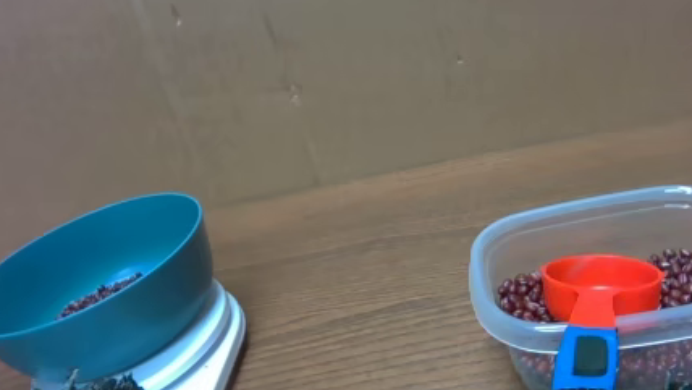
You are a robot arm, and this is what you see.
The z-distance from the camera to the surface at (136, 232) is 18.3 in.
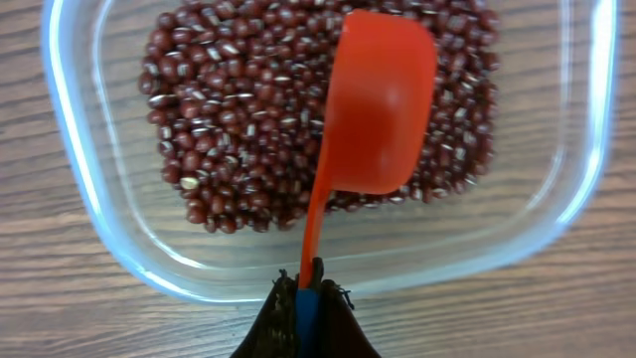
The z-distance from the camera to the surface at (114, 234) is 6.8 in.
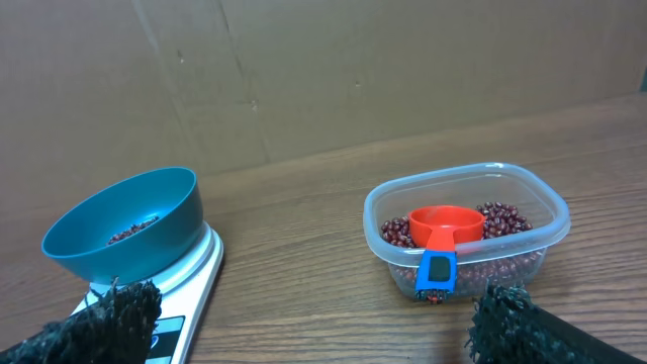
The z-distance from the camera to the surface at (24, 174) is 27.3 in.
